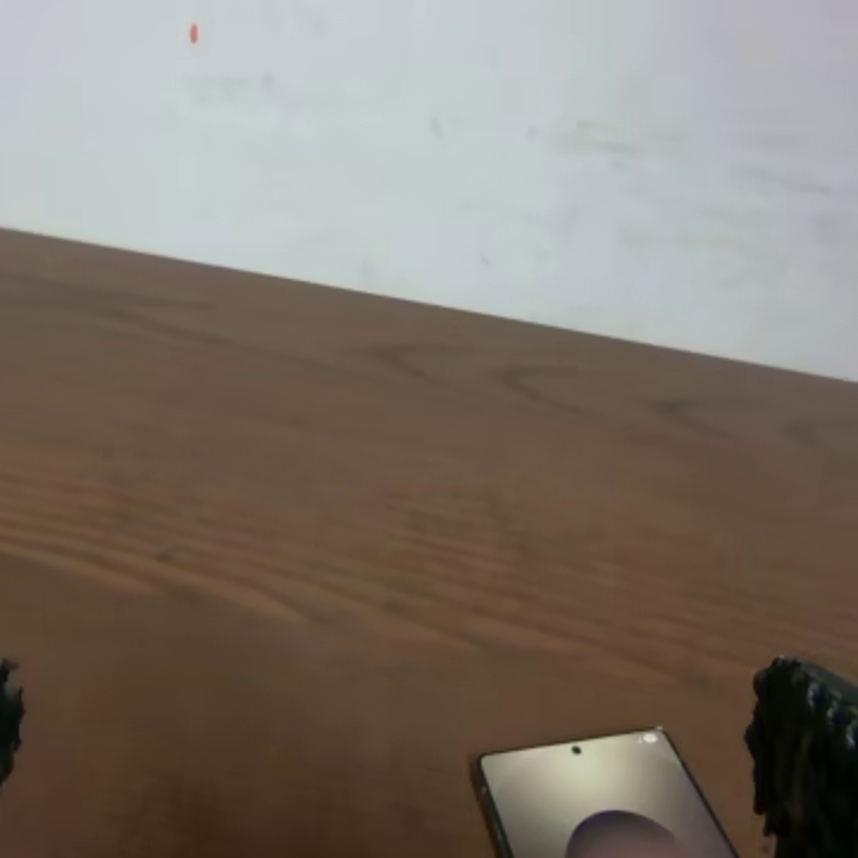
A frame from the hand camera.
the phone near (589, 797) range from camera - 26.1 centimeters.
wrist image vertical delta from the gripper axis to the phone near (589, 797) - Down: 15.5 centimeters.
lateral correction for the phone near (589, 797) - Right.
